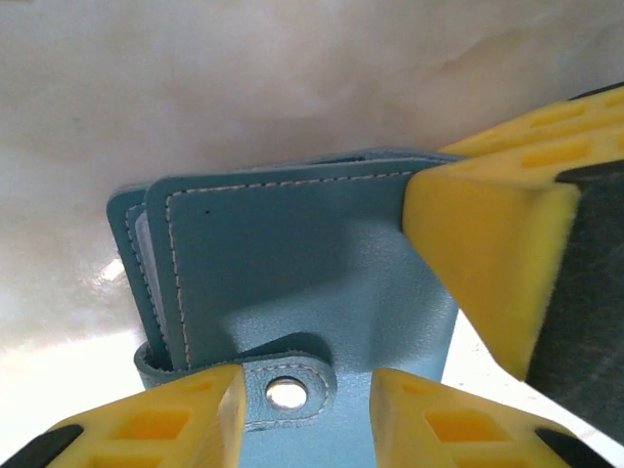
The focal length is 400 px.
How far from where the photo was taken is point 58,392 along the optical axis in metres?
0.10

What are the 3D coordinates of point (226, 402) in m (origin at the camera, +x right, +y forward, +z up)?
(-0.017, 0.077, -0.033)

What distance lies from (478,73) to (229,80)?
2.25 inches

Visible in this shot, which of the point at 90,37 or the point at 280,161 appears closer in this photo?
the point at 90,37

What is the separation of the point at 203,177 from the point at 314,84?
32 millimetres

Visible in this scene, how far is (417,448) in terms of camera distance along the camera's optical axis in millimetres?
60

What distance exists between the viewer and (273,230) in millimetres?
82

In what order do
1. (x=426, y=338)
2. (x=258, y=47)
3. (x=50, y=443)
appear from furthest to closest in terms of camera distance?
(x=426, y=338)
(x=258, y=47)
(x=50, y=443)

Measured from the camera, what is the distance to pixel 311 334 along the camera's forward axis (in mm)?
95

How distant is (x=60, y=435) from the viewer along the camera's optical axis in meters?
0.06

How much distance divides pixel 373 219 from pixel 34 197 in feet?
0.23

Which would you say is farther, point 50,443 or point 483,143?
point 483,143

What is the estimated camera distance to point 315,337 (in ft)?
0.32

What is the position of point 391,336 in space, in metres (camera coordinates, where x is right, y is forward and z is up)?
(0.020, 0.101, -0.026)

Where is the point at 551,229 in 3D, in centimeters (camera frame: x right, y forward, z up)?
(3.2, 5.4, 0.1)

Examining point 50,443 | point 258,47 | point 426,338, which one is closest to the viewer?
point 50,443

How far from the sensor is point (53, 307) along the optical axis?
0.09 meters

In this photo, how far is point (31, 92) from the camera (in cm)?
7.3

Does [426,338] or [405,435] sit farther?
[426,338]

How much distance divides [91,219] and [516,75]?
0.10 metres

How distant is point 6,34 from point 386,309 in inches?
3.65

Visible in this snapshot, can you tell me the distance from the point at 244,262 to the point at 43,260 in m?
0.05

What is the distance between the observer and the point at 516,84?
9.8 centimetres
